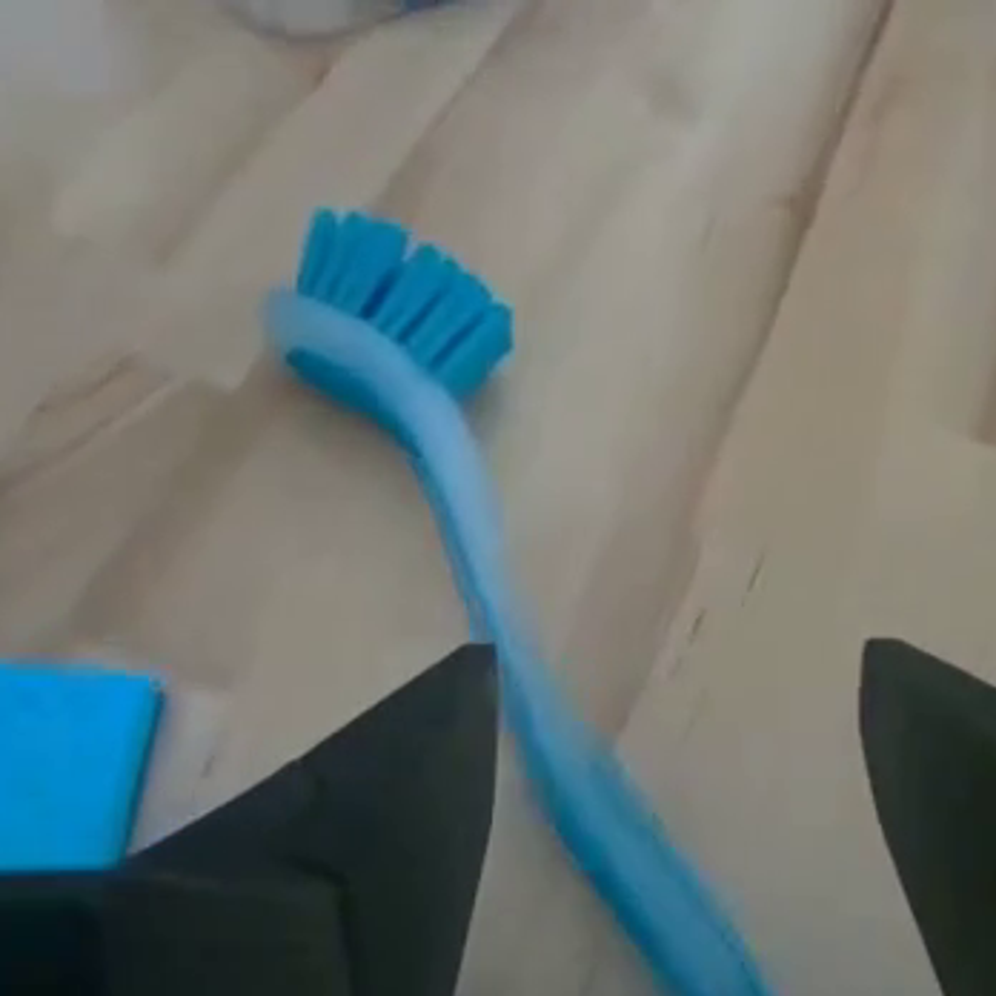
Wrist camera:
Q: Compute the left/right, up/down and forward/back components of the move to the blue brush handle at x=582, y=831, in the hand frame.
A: Approximately 1.4 cm to the left, 7.9 cm down and 6.9 cm forward.
